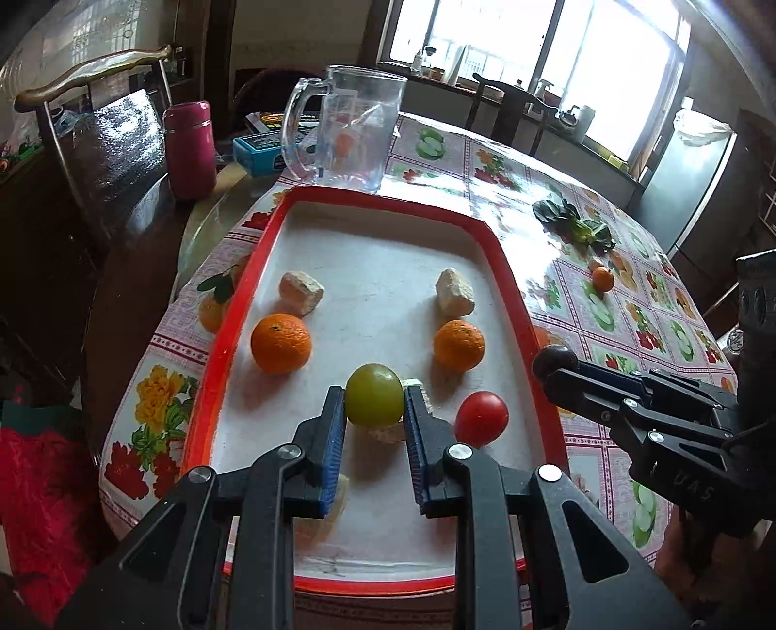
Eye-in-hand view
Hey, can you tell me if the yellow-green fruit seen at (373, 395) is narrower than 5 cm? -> Yes.
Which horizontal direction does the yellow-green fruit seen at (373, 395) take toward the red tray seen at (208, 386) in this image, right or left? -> Left.
